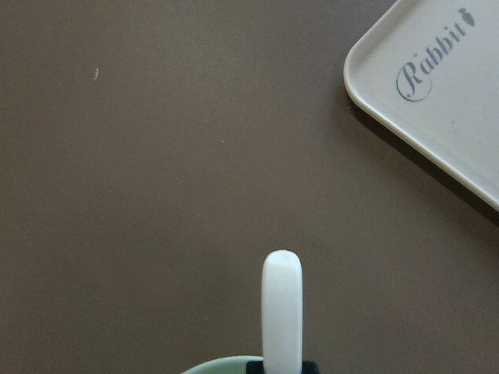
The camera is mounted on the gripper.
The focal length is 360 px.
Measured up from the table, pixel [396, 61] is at 0.000 metres.
